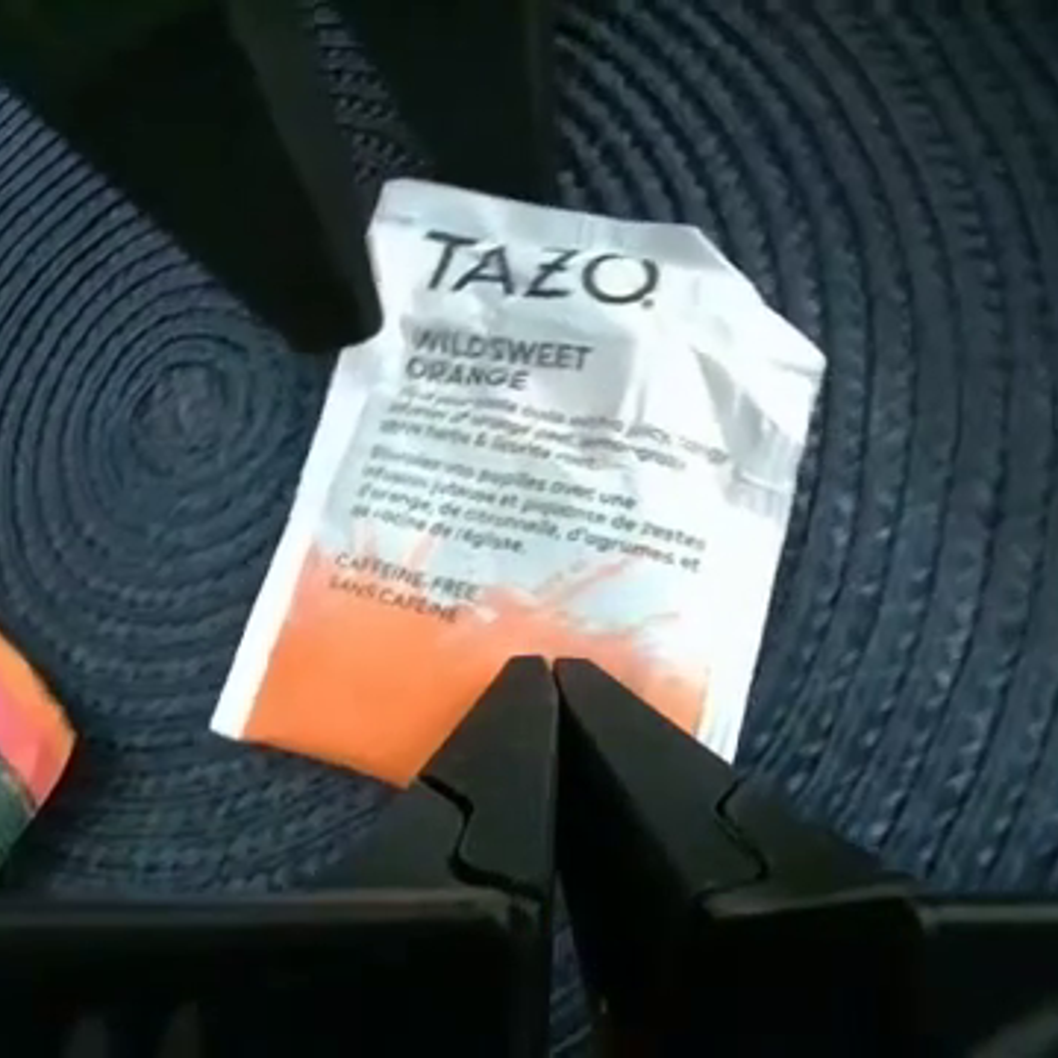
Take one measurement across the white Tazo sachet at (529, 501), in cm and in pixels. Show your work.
Real span: about 6.3 cm
Edges: (311, 447), (776, 563)
Span in pixels = sqrt((776 - 311)^2 + (563 - 447)^2) = 479 px
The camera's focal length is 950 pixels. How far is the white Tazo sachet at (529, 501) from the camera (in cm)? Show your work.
Distance = focal length * real span / span in pixels = 950 * 6.3 / 479 = 12.5 cm
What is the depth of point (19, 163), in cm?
18.7
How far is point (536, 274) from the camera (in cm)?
12.8
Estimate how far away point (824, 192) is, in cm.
12.9
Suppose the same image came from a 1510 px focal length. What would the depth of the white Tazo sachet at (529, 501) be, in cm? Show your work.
Distance = focal length * real span / span in pixels = 1510 * 6.3 / 479 = 19.9 cm
